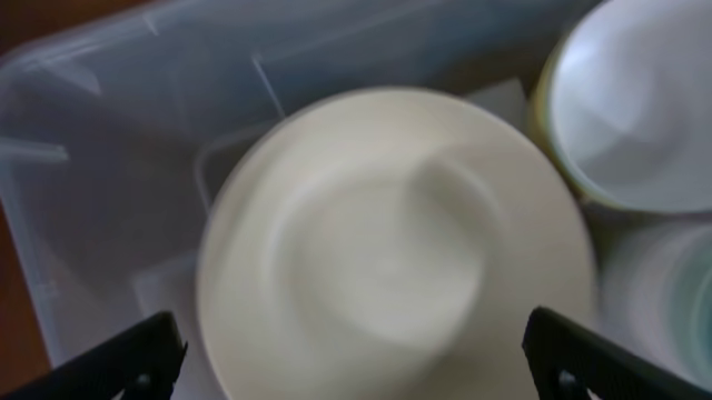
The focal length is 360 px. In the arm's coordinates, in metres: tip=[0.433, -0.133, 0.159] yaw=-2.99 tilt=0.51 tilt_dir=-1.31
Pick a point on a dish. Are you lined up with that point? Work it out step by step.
Dish: pixel (394, 239)
Going straight down, the gripper lands at: (368, 264)
Offset right in the picture ≈ 0.017 m
Offset up in the picture ≈ 0.016 m
Picture right, in the arm's axes = (cos(yaw), sin(yaw)) = (cos(-2.99), sin(-2.99)) = (-0.989, -0.151)
Picture up, in the arm's axes = (-sin(yaw), cos(yaw)) = (0.151, -0.989)
Move = offset right · picture right + offset up · picture up = 0.017 · (-0.989, -0.151) + 0.016 · (0.151, -0.989) = (-0.014, -0.018) m
New position = tip + move = (0.433, -0.133) + (-0.014, -0.018) = (0.419, -0.151) m
Length of the move = √((-0.014)² + (-0.018)²) = 0.023 m
Lined up (within 0.02 m)? 0.023 ≥ 0.02, so no
